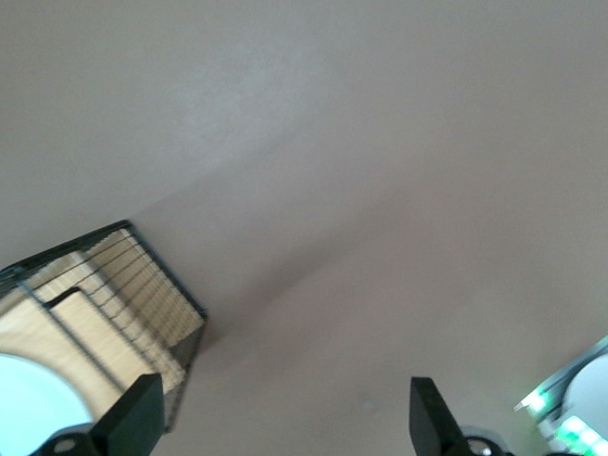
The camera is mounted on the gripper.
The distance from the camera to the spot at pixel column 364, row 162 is 53.4 centimetres.
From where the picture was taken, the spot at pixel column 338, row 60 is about 50.9 centimetres away.
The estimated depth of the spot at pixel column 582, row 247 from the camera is 58.9 centimetres.
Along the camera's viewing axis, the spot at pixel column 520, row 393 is 61.8 centimetres out.
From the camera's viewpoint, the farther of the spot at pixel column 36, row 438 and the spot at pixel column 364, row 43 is the spot at pixel column 364, row 43.
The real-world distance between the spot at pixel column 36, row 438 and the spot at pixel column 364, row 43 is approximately 53.1 centimetres.
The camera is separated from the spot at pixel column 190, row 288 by 53.7 centimetres.
